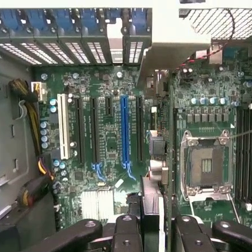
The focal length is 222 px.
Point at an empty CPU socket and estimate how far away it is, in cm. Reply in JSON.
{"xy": [205, 165], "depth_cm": 31.8}
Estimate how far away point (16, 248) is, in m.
0.197
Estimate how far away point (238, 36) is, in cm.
25.6
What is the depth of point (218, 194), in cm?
31.4
